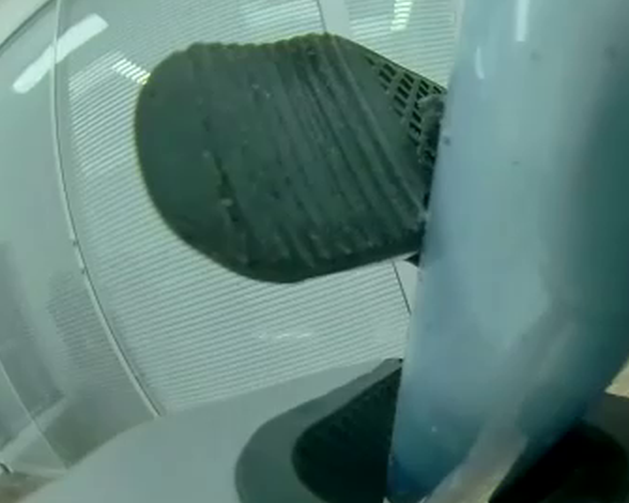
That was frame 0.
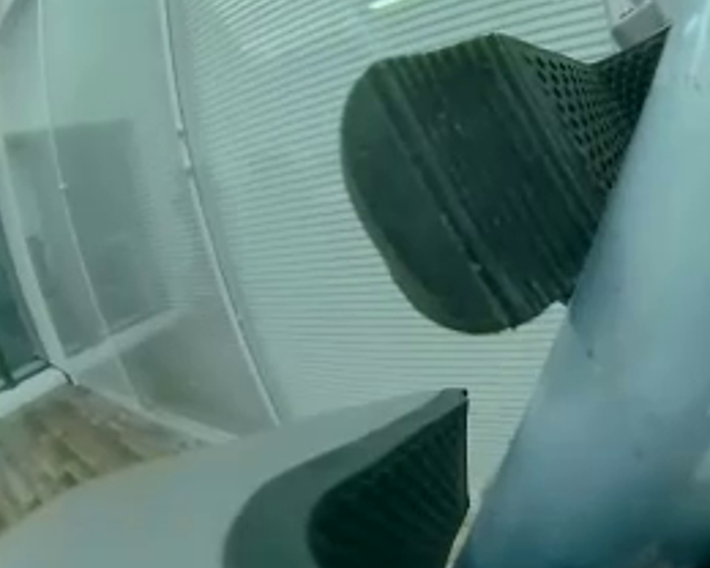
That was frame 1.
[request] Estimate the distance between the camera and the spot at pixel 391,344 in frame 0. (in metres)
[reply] 1.040 metres
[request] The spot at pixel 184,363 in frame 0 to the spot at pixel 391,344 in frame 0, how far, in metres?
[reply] 0.839 metres
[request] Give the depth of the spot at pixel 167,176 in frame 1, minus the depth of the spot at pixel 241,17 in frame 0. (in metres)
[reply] 0.513 metres
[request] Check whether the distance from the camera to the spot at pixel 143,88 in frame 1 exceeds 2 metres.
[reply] no
